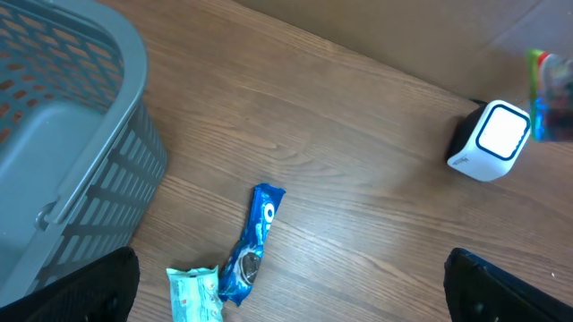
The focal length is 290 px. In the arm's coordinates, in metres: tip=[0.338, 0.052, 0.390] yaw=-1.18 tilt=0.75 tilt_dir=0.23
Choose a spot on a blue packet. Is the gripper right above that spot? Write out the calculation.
Blue packet: at (242, 268)
Where the gripper would land: (252, 250)
Gap right in the picture ≈ -0.014 m
Gap up in the picture ≈ -0.027 m
Picture right, in the arm's axes = (cos(yaw), sin(yaw)) = (cos(-1.18), sin(-1.18)) = (0.381, -0.925)
Picture up, in the arm's axes = (-sin(yaw), cos(yaw)) = (0.925, 0.381)
Move = gap right × picture right + gap up × picture up = -0.014 × (0.381, -0.925) + (-0.027) × (0.925, 0.381) = (-0.030, 0.003) m
New position = tip + move = (0.338, 0.052) + (-0.030, 0.003) = (0.308, 0.055) m
Distance to move = √((-0.030)² + 0.003²) = 0.030 m
Lined up (within 0.02 m)? 0.030 ≥ 0.02, so no
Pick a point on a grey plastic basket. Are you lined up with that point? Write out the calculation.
Grey plastic basket: at (84, 156)
Where the gripper would land: (252, 250)
Gap right in the picture ≈ -0.134 m
Gap up in the picture ≈ 0.068 m
Picture right, in the arm's axes = (cos(yaw), sin(yaw)) = (cos(-1.18), sin(-1.18)) = (0.381, -0.925)
Picture up, in the arm's axes = (-sin(yaw), cos(yaw)) = (0.925, 0.381)
Move = gap right × picture right + gap up × picture up = -0.134 × (0.381, -0.925) + 0.068 × (0.925, 0.381) = (0.012, 0.150) m
New position = tip + move = (0.338, 0.052) + (0.012, 0.150) = (0.350, 0.202) m
Distance to move = √(0.012² + 0.150²) = 0.150 m
Lined up (within 0.02 m)? 0.150 ≥ 0.02, so no
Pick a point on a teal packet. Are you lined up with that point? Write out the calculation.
Teal packet: at (193, 284)
Where the gripper would land: (252, 250)
Gap right in the picture ≈ -0.081 m
Gap up in the picture ≈ -0.048 m
Picture right, in the arm's axes = (cos(yaw), sin(yaw)) = (cos(-1.18), sin(-1.18)) = (0.381, -0.925)
Picture up, in the arm's axes = (-sin(yaw), cos(yaw)) = (0.925, 0.381)
Move = gap right × picture right + gap up × picture up = -0.081 × (0.381, -0.925) + (-0.048) × (0.925, 0.381) = (-0.075, 0.057) m
New position = tip + move = (0.338, 0.052) + (-0.075, 0.057) = (0.263, 0.109) m
Distance to move = √((-0.075)² + 0.057²) = 0.094 m
Lined up (within 0.02 m)? 0.094 ≥ 0.02, so no
